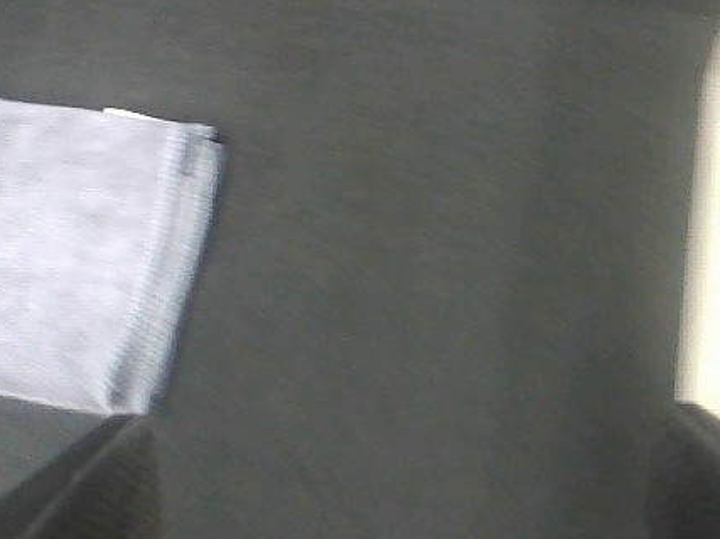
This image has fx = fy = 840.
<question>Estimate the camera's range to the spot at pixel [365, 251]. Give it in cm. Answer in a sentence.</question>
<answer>In camera coordinates, the spot at pixel [365, 251] has a depth of 44.8 cm.</answer>
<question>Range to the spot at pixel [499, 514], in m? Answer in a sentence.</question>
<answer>From the lens, the spot at pixel [499, 514] is about 0.399 m away.</answer>
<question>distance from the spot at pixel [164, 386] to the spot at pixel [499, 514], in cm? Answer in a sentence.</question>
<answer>Measured point to point, the spot at pixel [164, 386] and the spot at pixel [499, 514] are 17.9 cm apart.</answer>
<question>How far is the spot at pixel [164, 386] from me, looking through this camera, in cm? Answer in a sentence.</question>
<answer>From the lens, the spot at pixel [164, 386] is about 43.9 cm away.</answer>
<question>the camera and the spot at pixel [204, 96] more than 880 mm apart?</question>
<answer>No.</answer>
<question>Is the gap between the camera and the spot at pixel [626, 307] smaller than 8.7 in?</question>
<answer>No.</answer>
